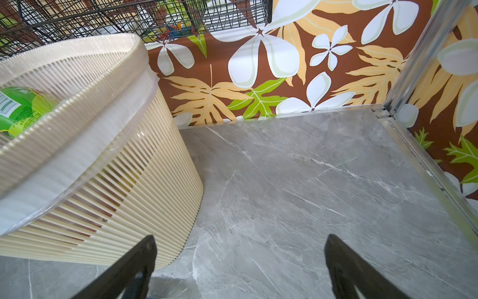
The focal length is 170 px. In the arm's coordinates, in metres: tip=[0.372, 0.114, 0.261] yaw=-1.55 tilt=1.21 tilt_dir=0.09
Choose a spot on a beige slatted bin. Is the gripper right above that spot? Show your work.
Beige slatted bin: at (135, 195)
Spot straight below the gripper: (264, 289)
Gap right in the image ≈ -0.133 m
Gap up in the image ≈ 0.071 m
Image right, in the arm's axes = (cos(yaw), sin(yaw)) = (cos(-1.55), sin(-1.55)) = (0.021, -1.000)
Image up, in the arm's axes = (-sin(yaw), cos(yaw)) = (1.000, 0.021)
Move = gap right * image right + gap up * image up = -0.133 * (0.021, -1.000) + 0.071 * (1.000, 0.021) = (0.068, 0.134) m
Goal = tip + move = (0.372, 0.114) + (0.068, 0.134) = (0.440, 0.248) m
Distance to move = sqrt(0.068^2 + 0.134^2) = 0.150 m
Lined up (within 0.02 m)? 0.150 >= 0.02, so no
